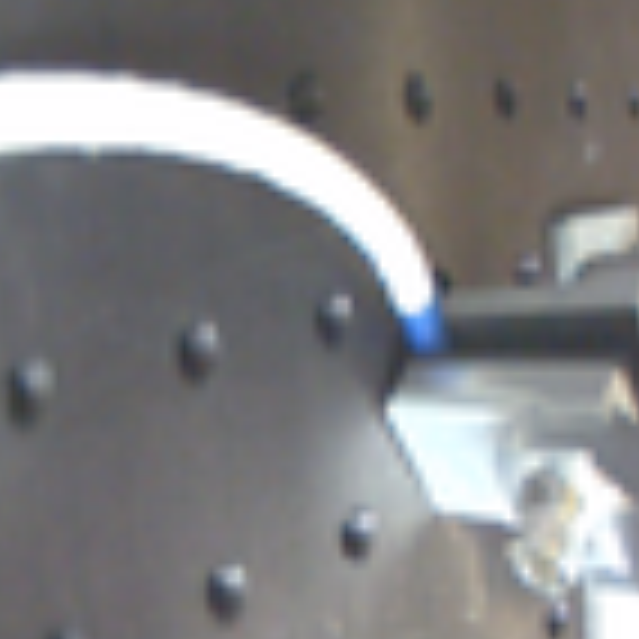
what is distance of pixel (301,283) to the camera
Report lengths in cm.
=> 14
Along the viewing direction, how far away is pixel (562,202)? Report lengths in cm.
=> 18
Where along the depth axis is pixel (355,301), counting from the camera? Report lengths in cm.
=> 14
What's the z-distance of pixel (301,292) from the camera? Report lengths in cm.
=> 14
Is it pixel (391,625) or pixel (40,634) that's farther from the camera?
=> pixel (391,625)
Compute the depth of pixel (310,121) in camera coordinates. Report lengths in cm.
=> 14
